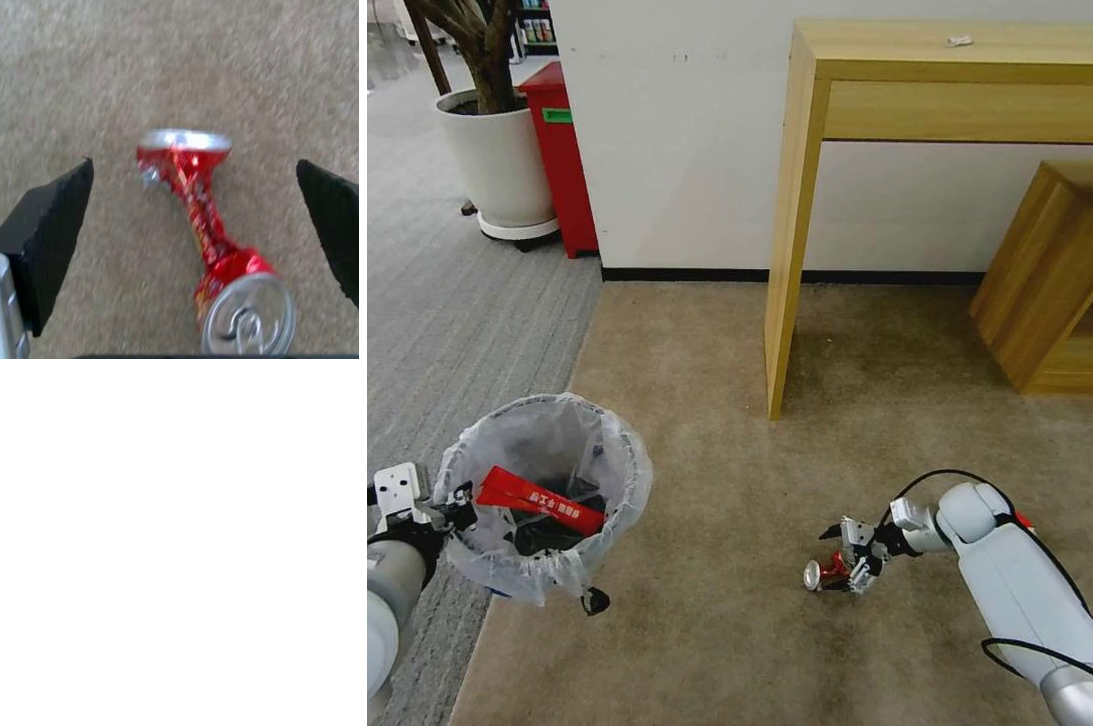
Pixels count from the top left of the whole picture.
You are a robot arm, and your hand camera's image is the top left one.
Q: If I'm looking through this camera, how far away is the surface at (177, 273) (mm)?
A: Estimated at 179 mm.
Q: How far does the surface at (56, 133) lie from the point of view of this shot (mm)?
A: It's about 190 mm away.
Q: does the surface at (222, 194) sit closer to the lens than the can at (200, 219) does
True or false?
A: false
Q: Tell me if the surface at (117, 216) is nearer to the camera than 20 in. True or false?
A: true
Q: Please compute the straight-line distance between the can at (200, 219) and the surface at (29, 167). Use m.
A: 0.120 m
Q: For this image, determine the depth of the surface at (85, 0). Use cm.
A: 20.6 cm or so.
